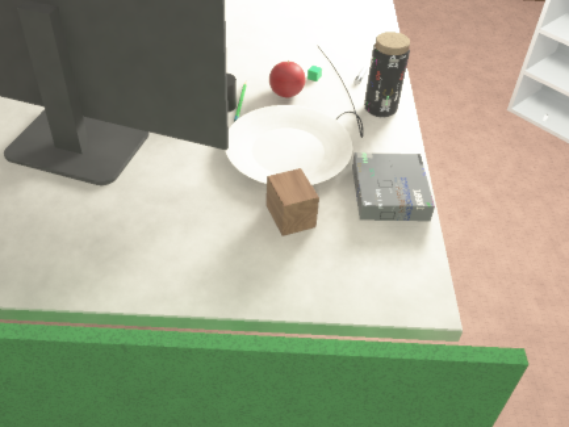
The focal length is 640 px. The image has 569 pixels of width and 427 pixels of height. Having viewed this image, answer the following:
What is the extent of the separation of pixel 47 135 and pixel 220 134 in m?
0.352

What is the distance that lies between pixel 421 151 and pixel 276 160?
0.874ft

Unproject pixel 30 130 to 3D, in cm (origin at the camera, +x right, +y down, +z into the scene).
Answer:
(-46.6, -15.3, 114.8)

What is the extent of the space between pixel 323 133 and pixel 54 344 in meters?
0.653

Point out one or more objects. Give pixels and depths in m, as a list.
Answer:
- plate [288,143]: 1.160 m
- box [392,187]: 1.046 m
- monitor [59,13]: 0.939 m
- jar [386,74]: 1.157 m

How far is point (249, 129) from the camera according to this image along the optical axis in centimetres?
117.3

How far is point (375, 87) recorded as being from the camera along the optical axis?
3.893ft

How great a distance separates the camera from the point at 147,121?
3.415 ft

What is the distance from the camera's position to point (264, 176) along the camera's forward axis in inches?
42.58

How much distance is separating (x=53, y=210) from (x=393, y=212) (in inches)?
21.71

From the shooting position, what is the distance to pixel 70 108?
1.037 metres

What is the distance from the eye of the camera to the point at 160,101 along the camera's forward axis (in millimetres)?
1002

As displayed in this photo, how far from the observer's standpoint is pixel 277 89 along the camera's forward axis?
4.047 ft

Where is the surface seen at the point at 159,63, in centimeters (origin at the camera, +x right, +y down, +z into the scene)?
(-18.9, -22.7, 95.0)

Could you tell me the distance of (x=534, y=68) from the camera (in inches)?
104.57
